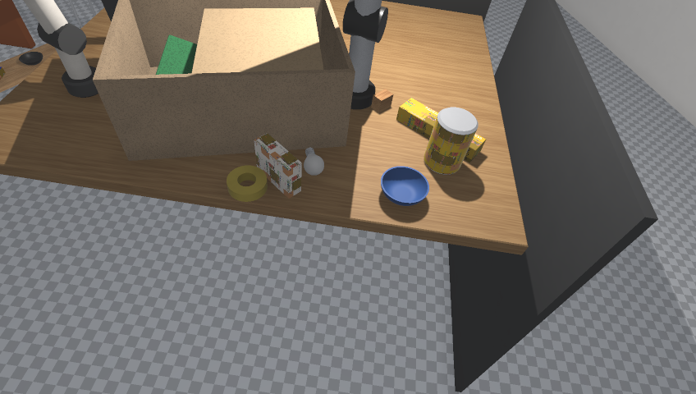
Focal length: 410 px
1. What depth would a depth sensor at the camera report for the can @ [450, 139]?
71.8 cm.
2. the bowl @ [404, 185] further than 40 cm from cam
Yep.
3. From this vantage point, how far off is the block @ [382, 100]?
86.5 cm.
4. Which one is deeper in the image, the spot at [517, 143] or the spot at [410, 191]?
The spot at [517, 143].
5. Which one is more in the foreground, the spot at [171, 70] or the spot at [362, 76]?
The spot at [171, 70].
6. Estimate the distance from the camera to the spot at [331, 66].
84.2 cm.
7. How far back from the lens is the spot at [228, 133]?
72.9 cm.
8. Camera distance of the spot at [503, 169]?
81.2 cm.
